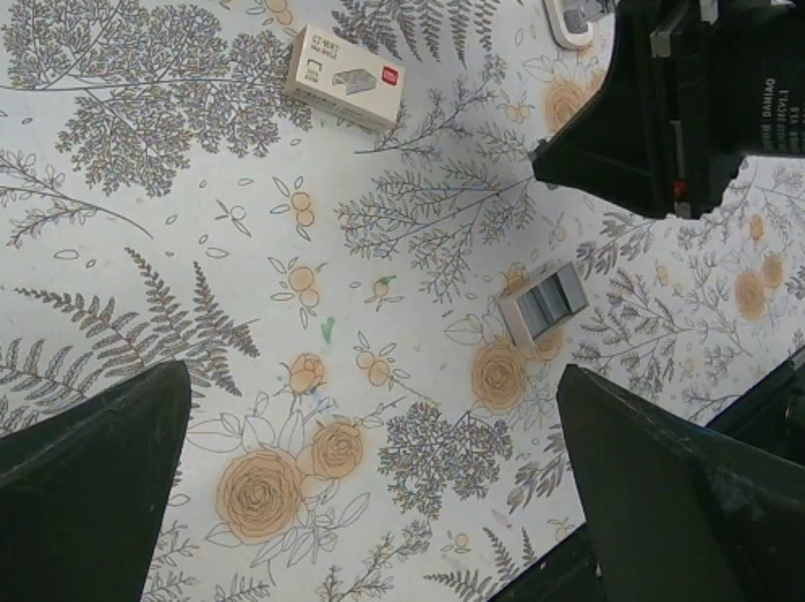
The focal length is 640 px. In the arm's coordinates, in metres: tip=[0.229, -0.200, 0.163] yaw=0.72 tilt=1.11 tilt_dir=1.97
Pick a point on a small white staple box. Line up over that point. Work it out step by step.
Small white staple box: pixel (337, 78)
Where the gripper would land: (198, 384)
Gap right in the picture ≈ 0.052 m
Gap up in the picture ≈ 0.142 m
Picture right, in the arm's axes = (cos(yaw), sin(yaw)) = (cos(0.72), sin(0.72)) = (0.752, 0.659)
Picture up, in the arm's axes = (-sin(yaw), cos(yaw)) = (-0.659, 0.752)
Move = gap right × picture right + gap up × picture up = 0.052 × (0.752, 0.659) + 0.142 × (-0.659, 0.752) = (-0.054, 0.141) m
Target = tip + move = (0.229, -0.200) + (-0.054, 0.141) = (0.175, -0.059) m
Length of the move = √((-0.054)² + 0.141²) = 0.151 m
Lined up to begin with (within 0.02 m)? 0.151 ≥ 0.02, so no
